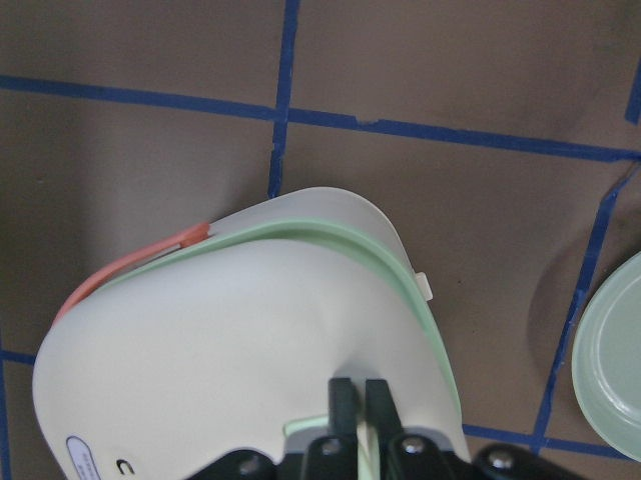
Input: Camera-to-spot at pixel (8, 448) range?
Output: 45.2 cm.
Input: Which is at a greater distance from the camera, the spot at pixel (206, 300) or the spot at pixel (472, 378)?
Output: The spot at pixel (472, 378).
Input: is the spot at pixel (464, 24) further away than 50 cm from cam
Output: No.
